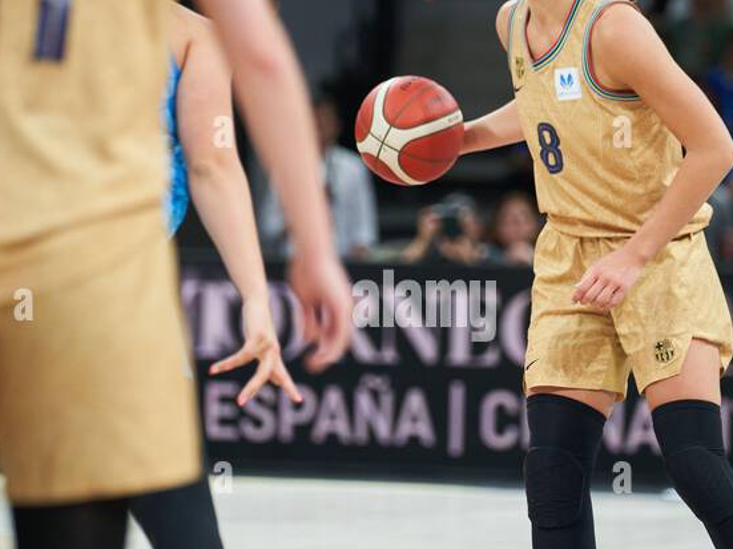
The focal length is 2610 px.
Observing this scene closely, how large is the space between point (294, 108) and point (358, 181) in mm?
13080

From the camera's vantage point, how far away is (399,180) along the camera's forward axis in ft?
22.5

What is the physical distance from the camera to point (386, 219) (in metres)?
18.4

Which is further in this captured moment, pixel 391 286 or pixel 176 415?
pixel 391 286

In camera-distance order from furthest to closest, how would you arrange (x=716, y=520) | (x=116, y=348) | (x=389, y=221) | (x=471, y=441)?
(x=389, y=221), (x=471, y=441), (x=716, y=520), (x=116, y=348)

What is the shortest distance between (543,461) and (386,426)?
862 cm

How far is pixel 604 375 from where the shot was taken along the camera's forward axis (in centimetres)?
620

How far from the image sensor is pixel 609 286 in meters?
5.98

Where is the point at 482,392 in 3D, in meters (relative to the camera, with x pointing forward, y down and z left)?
(14.57, 0.66, -0.65)

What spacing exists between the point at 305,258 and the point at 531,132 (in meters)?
3.06

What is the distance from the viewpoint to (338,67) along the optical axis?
61.7 feet

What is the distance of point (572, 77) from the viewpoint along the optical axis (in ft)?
20.5

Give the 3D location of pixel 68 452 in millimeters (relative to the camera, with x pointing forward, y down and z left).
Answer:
(3196, 218, 365)

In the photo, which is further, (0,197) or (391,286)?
(391,286)

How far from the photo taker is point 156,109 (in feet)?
11.1

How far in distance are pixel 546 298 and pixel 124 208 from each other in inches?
124

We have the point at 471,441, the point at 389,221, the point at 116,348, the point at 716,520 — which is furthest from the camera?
the point at 389,221

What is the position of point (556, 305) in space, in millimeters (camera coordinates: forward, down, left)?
(6251, 73, -456)

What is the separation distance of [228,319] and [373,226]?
2065 millimetres

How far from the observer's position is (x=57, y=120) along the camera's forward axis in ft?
10.7

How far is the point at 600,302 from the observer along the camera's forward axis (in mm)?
5972

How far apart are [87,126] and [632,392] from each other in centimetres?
1109

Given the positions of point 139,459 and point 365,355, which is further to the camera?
point 365,355
